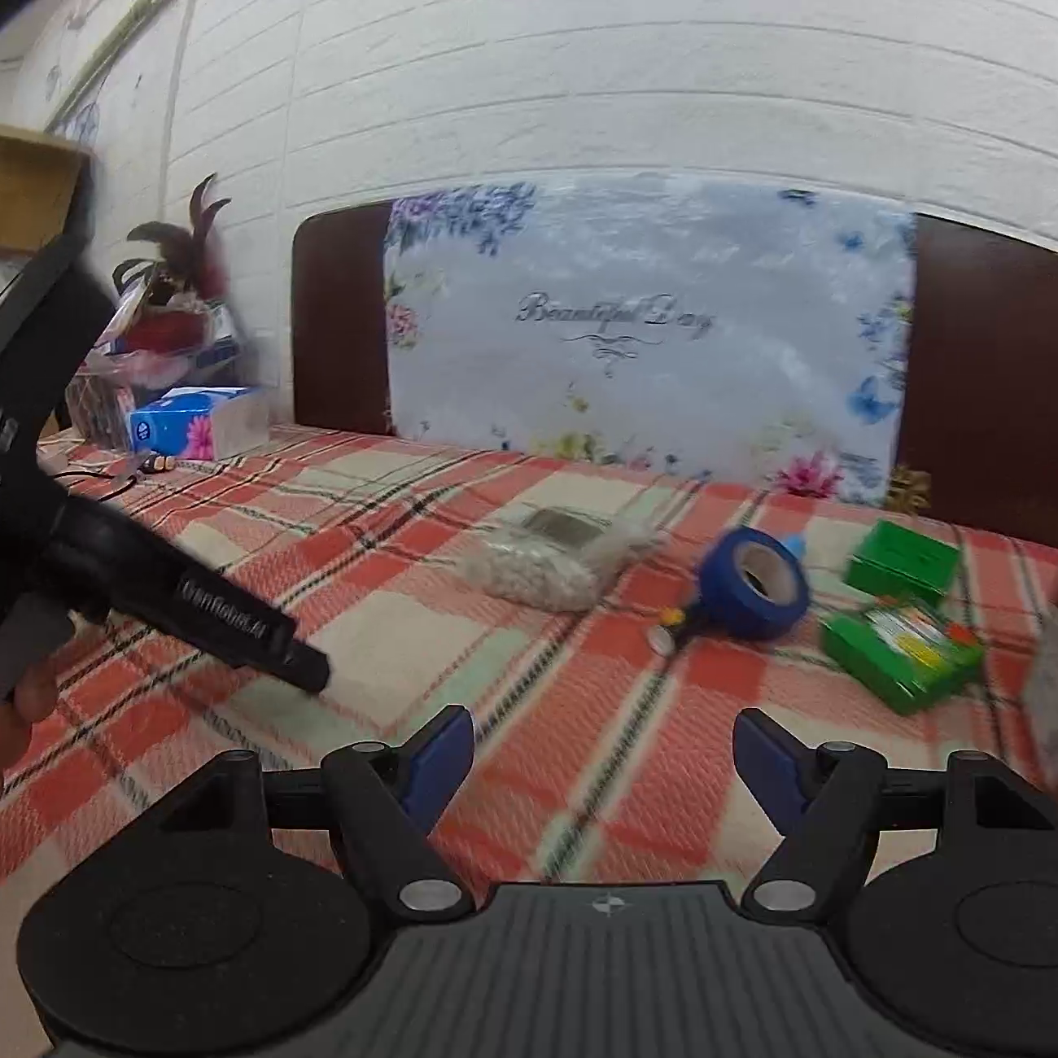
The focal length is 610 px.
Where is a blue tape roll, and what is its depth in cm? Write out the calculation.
Pixel: (752, 582)
Opposite edges: (713, 547), (792, 626)
Size in pixels = sqrt((792 - 713)**2 + (626 - 547)**2) = 112 px
Actual size ~ 5.1 cm
Distance from the camera = focal length * actual size / size in pixels = 610 * 5.1 / 112 = 27.8 cm
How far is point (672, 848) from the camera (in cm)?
16.8
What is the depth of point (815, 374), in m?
0.420
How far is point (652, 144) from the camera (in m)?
0.402
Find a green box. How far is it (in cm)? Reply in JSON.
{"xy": [901, 563], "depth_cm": 30.6}
